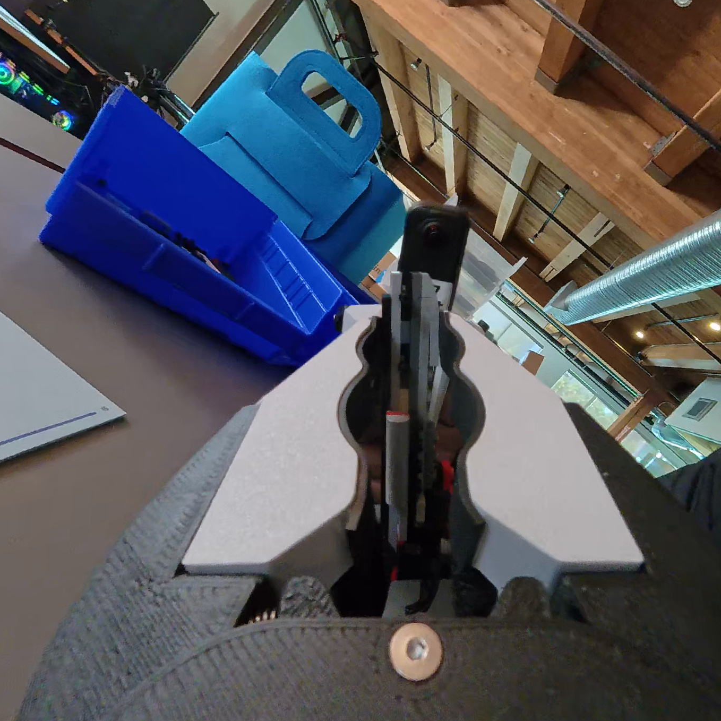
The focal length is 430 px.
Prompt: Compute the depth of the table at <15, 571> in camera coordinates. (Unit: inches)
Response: The depth is 5 inches.

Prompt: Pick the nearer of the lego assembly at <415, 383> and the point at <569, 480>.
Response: The point at <569, 480>.

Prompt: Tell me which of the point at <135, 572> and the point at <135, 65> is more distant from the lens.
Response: That would be the point at <135, 65>.

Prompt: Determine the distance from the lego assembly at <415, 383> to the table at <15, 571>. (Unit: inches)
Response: ~5 inches

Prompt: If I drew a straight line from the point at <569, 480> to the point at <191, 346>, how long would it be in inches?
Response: Roughly 13 inches in a straight line.

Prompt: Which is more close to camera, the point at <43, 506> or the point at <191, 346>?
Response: Closer: the point at <43, 506>

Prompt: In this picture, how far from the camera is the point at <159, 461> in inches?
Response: Looks like 9 inches.

